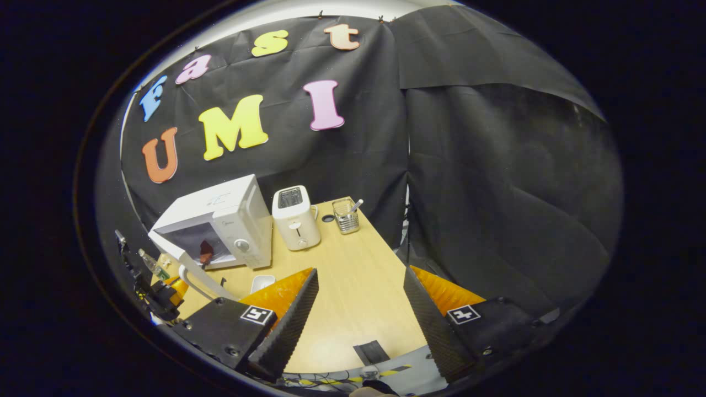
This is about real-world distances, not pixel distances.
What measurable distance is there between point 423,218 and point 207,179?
130.4 centimetres

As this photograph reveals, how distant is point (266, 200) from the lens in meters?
0.85

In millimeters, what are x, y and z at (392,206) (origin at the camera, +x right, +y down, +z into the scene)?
(261, 27, 1168)

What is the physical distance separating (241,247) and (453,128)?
0.92 metres

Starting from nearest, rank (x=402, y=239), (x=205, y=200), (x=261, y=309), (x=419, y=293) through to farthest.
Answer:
(x=261, y=309) < (x=419, y=293) < (x=205, y=200) < (x=402, y=239)

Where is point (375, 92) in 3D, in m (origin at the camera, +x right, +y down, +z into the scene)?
(0.114, -0.668, 0.756)

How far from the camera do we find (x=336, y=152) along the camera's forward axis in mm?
873

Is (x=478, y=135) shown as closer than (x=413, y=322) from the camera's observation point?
No

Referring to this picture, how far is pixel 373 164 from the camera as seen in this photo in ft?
3.13

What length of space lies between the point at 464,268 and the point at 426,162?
703mm

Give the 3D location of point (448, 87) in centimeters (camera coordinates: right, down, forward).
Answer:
(39.9, -55.4, 50.1)

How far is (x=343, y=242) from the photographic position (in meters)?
0.61

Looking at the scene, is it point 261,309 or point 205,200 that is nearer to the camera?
point 261,309

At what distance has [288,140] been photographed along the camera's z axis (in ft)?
2.52

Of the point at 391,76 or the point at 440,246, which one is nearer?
the point at 391,76

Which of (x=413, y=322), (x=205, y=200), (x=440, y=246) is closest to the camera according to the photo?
(x=413, y=322)

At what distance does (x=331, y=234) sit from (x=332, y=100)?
2.356 ft

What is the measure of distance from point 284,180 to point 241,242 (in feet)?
1.68

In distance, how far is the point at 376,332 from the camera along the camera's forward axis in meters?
0.29

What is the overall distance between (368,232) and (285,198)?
34.3 cm

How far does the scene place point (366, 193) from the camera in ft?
3.41

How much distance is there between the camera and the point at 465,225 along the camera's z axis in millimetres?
720

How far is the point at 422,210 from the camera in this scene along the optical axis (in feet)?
3.36
